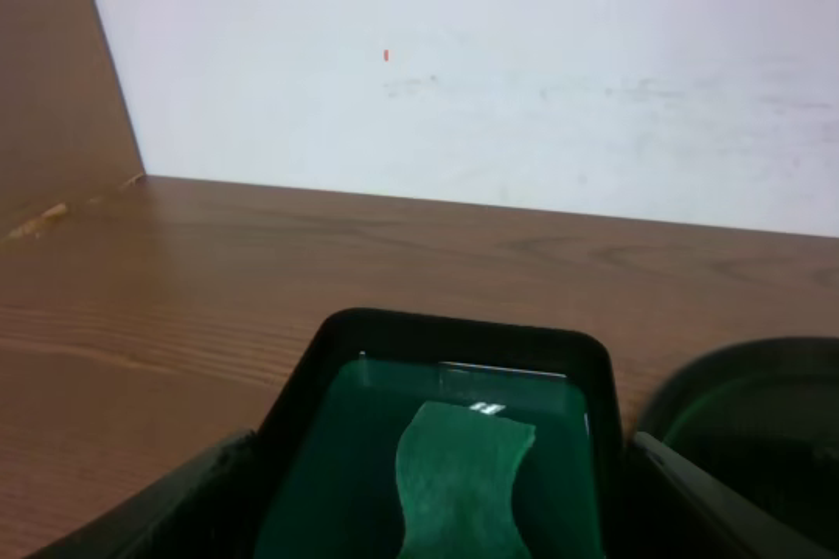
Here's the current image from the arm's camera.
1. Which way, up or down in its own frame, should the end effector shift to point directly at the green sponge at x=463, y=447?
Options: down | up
down
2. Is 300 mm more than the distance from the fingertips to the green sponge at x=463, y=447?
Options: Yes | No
Yes
